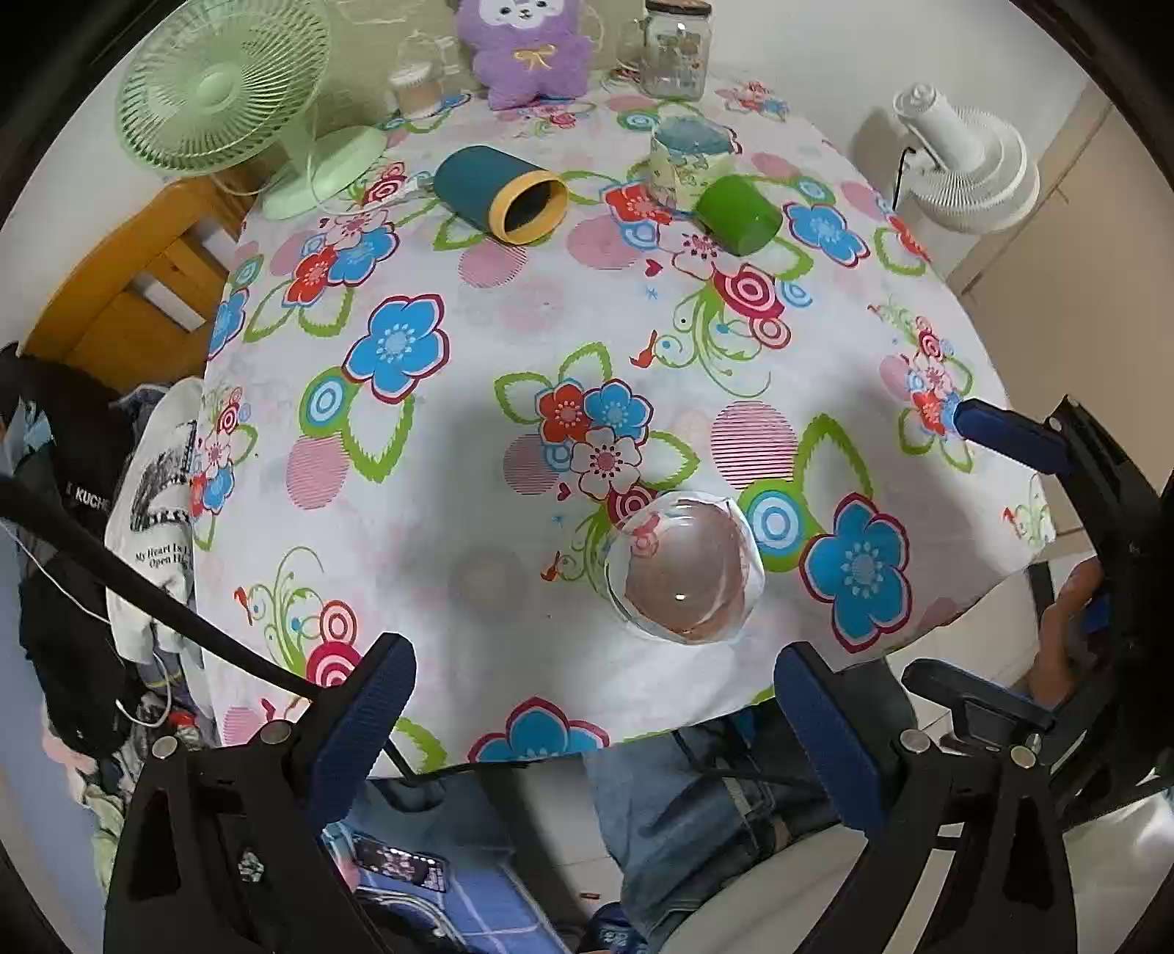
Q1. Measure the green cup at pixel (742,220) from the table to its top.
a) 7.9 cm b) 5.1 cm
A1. b

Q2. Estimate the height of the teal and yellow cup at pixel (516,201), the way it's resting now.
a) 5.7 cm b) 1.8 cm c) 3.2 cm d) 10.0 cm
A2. a

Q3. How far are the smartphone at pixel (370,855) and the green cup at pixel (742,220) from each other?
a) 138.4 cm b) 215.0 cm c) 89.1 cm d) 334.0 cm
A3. c

